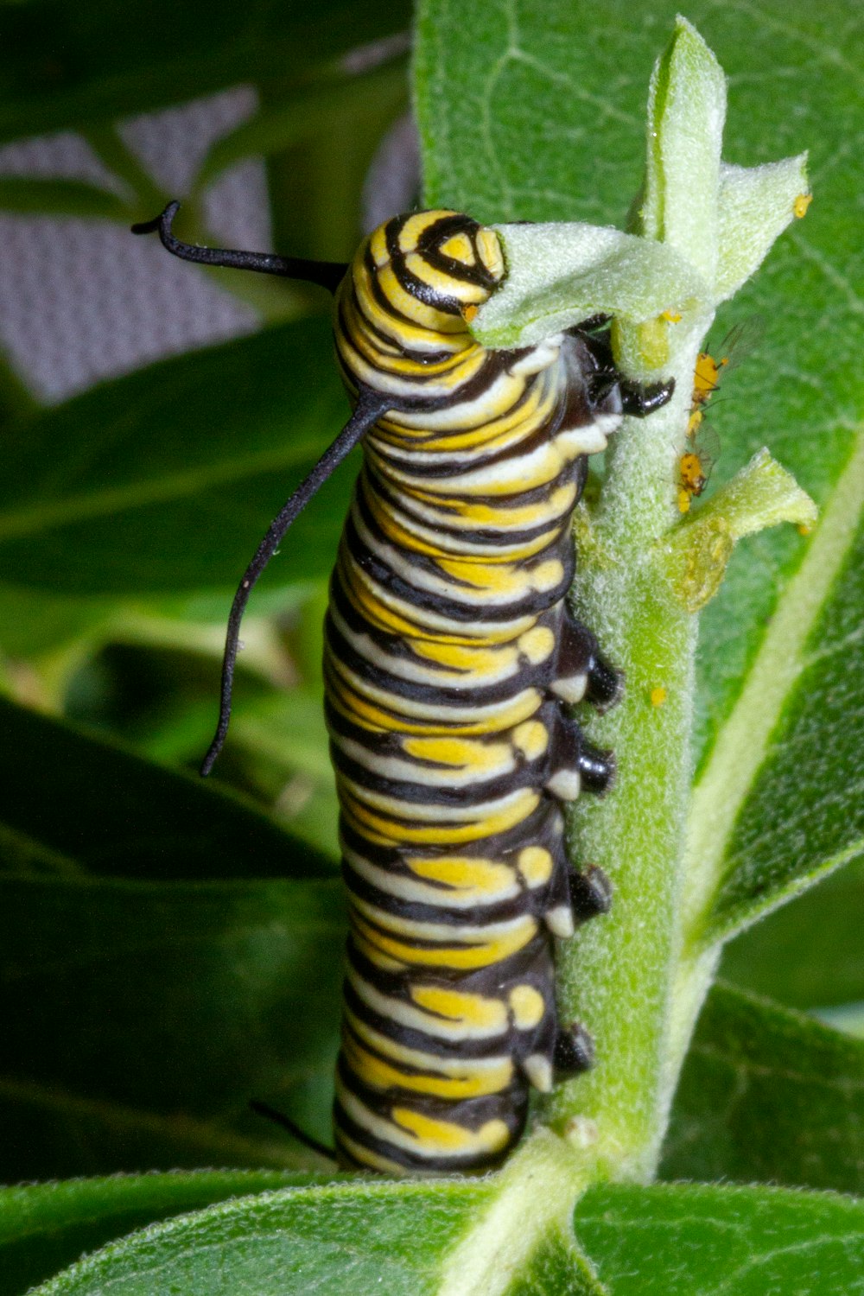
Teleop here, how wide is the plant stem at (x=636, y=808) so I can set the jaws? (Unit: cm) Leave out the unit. 0.4
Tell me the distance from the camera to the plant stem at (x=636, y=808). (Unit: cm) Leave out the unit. 9.3
